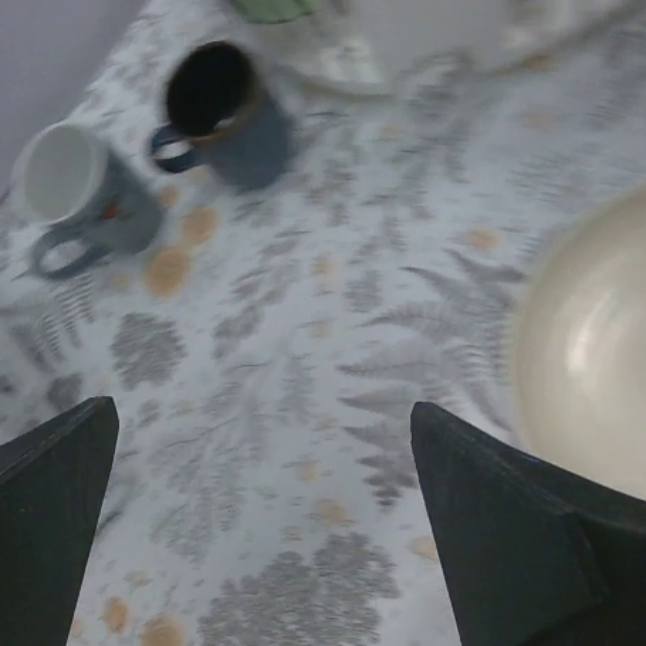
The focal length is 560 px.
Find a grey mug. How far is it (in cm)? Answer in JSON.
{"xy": [254, 155], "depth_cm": 34.3}
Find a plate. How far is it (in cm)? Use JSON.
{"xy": [621, 354], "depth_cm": 28.3}
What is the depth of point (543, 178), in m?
0.317
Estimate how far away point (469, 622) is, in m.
0.108
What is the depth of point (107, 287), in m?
0.424
